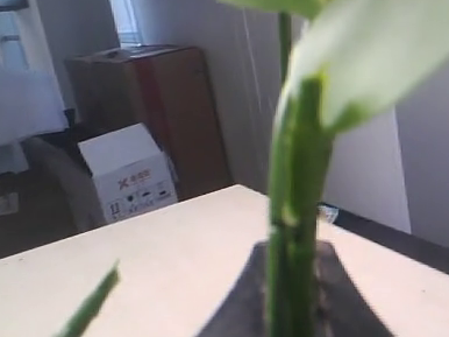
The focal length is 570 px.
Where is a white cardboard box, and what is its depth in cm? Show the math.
Location: (129, 171)
Edges: (93, 183), (166, 159)
Size in the image = √((166 - 93)² + (183 - 159)²) = 77 px
Physical size ≈ 22.9 cm
Depth = focal length · physical size / size in the image = 570 · 22.9 / 77 = 169.5 cm
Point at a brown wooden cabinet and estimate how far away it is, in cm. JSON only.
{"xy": [163, 111], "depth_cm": 186.3}
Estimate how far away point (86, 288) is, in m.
0.687
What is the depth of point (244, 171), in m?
1.921
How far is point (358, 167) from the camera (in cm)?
135.6
